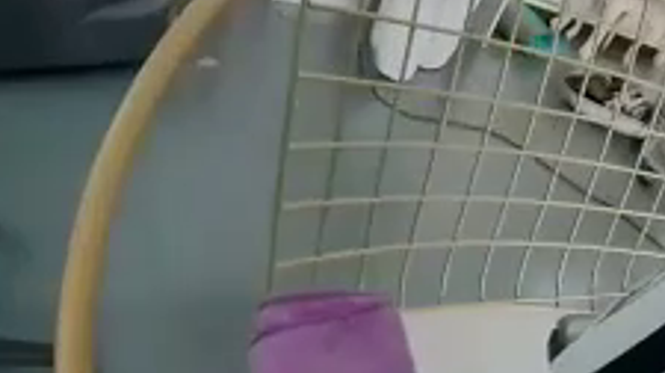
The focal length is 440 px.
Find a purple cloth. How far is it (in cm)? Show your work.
Location: (308, 338)
Opposite edges: (251, 344), (404, 335)
Apparent size = √((404 − 251)² + (344 − 335)²) = 153 px
Physical size ≈ 6.5 cm
Depth = focal length × physical size ÷ apparent size = 440 × 6.5 ÷ 153 = 18.7 cm
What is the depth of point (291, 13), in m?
1.651
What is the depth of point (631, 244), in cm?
121.2
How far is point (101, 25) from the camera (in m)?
0.992
